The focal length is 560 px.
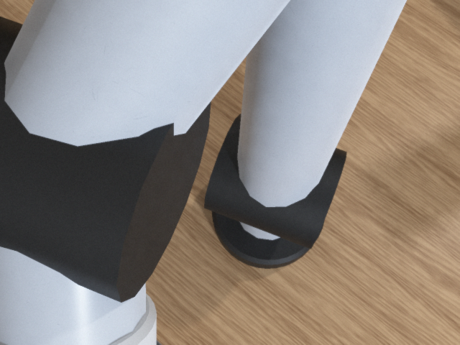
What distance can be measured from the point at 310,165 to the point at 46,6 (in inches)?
8.67

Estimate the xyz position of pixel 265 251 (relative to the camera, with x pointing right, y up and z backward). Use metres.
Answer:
(0.034, -0.075, -0.532)

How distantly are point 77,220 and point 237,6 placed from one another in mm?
82

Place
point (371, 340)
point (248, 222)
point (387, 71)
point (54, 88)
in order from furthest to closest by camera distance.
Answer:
1. point (387, 71)
2. point (371, 340)
3. point (248, 222)
4. point (54, 88)

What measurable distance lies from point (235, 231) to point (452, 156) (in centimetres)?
25.2

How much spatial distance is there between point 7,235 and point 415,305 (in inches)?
18.03

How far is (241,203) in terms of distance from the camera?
1.416 feet

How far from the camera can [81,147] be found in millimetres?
175

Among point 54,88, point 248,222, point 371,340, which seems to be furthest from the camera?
point 371,340

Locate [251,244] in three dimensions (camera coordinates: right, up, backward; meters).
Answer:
(0.021, -0.069, -0.534)

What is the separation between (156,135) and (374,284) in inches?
17.05

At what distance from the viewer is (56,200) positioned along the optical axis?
0.176 meters

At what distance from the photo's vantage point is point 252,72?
0.936 ft

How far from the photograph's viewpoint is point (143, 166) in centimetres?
17.3

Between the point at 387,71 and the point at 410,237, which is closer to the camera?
the point at 410,237

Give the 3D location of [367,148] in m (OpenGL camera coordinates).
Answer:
(0.149, 0.026, -0.600)

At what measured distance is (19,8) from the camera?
0.656 metres

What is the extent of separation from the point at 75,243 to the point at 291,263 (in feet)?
1.312

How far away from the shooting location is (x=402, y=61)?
632 millimetres

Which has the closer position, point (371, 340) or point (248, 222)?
point (248, 222)

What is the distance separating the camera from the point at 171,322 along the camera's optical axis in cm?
54.6

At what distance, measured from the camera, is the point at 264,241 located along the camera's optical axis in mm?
535
